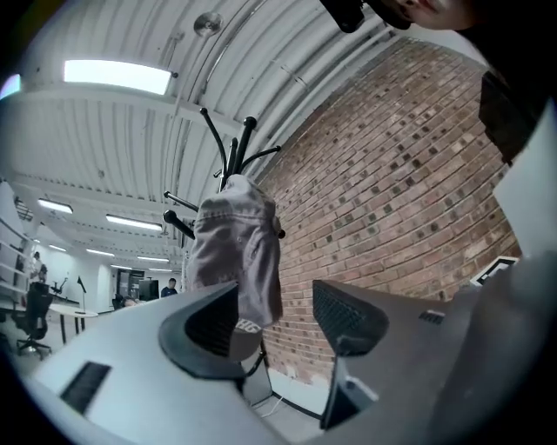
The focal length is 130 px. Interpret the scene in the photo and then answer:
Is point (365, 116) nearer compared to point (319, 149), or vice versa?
point (365, 116)

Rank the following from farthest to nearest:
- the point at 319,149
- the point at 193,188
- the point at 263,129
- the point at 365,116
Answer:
1. the point at 193,188
2. the point at 263,129
3. the point at 319,149
4. the point at 365,116

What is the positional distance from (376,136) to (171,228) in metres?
3.87

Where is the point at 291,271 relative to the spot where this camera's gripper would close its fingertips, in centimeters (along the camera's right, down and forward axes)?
(9.5, 33.9, 87.2)

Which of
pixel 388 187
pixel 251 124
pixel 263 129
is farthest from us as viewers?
pixel 263 129

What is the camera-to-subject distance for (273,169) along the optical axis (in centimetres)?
145.7

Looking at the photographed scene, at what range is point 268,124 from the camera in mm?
1113

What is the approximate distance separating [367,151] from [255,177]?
57.94 inches

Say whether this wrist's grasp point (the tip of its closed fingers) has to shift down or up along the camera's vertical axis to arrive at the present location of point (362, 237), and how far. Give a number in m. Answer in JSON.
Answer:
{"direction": "down", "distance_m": 0.035}

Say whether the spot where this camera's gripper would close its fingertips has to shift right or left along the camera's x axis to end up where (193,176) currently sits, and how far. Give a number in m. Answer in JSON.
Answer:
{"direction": "left", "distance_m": 1.442}

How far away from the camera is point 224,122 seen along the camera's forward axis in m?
1.20

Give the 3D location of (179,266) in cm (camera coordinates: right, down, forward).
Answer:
(-314.1, 143.5, 347.1)

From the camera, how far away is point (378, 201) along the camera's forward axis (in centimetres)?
59.3

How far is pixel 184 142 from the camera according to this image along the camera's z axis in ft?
4.52

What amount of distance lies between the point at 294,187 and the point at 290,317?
42.82 inches

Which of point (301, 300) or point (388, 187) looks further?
point (301, 300)

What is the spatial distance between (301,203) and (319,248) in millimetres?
383

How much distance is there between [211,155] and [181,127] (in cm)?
57.3

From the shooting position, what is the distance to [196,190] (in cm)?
223.4

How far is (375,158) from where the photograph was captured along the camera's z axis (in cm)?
61.4

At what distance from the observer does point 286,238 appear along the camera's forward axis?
1094 mm

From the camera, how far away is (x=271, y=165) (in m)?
1.50

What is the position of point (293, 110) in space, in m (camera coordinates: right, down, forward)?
(0.147, -1.094, 1.065)

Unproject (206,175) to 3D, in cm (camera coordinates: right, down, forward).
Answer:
(-121.6, -78.4, 198.9)

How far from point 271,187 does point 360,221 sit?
40.33 inches

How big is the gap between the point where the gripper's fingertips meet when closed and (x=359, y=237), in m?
0.69

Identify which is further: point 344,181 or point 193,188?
point 193,188
